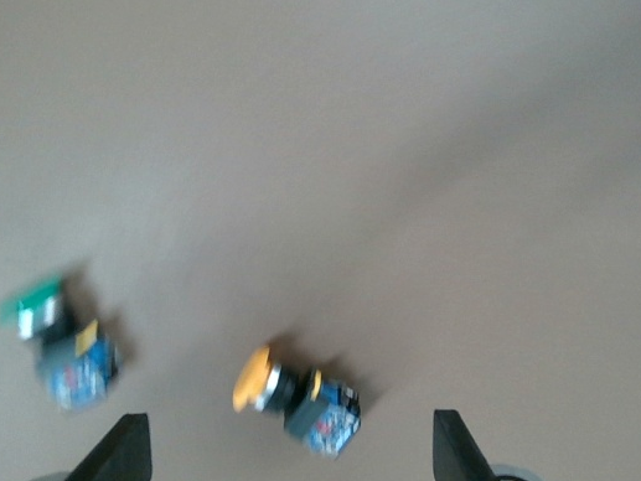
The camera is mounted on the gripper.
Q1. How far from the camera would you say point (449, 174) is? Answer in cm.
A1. Roughly 27.8 centimetres

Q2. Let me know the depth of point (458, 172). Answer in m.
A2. Roughly 0.278 metres

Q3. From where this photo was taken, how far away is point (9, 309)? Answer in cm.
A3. Roughly 32.0 centimetres

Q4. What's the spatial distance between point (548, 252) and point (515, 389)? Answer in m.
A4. Roughly 0.096 metres

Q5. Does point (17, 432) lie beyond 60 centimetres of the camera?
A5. No

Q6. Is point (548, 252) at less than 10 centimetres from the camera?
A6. No

